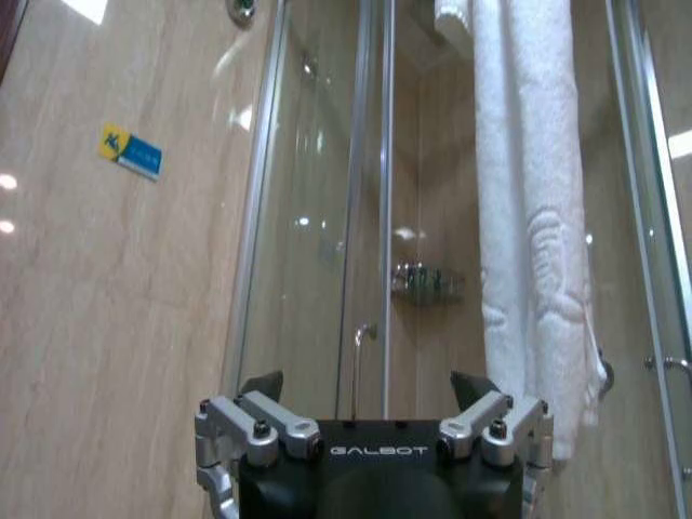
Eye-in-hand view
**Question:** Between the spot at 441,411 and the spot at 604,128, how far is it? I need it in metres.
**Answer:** Roughly 0.897 m.

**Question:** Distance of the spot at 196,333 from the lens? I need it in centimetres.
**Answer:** Roughly 82.1 cm.

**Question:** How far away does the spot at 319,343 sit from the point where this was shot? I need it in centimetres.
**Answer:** Roughly 67.7 cm.

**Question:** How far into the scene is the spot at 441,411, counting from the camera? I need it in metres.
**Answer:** Roughly 1.296 m.

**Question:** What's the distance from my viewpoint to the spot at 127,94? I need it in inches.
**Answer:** Roughly 30.8 in.

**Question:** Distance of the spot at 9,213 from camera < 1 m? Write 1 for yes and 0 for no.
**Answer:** 1

